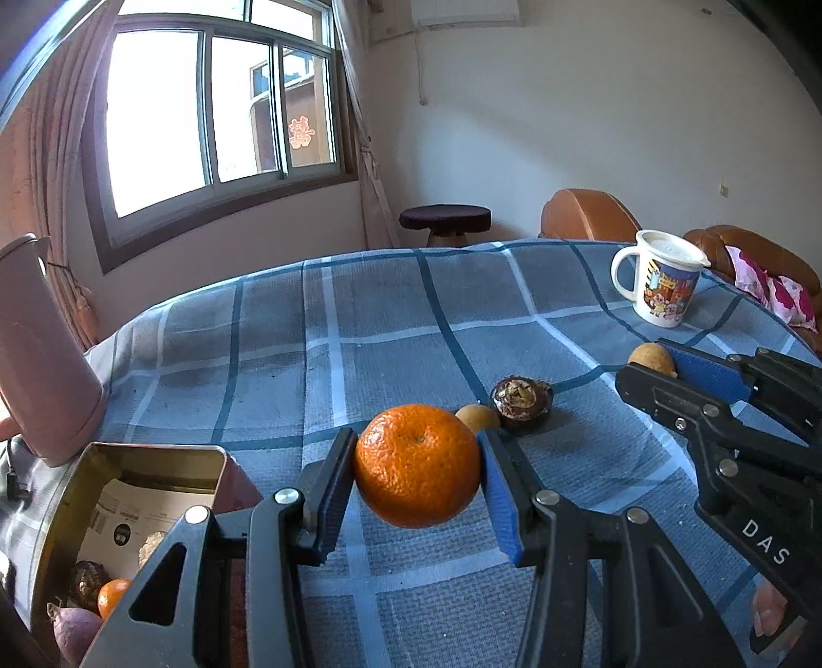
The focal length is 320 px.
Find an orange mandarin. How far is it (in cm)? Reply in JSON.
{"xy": [417, 465], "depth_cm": 9.5}
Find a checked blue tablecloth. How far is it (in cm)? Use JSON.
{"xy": [359, 319], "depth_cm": 30.2}
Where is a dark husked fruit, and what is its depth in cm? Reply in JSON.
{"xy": [522, 398], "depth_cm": 19.0}
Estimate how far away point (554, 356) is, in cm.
26.0
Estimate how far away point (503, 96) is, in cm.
166.6
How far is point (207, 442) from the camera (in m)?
0.198
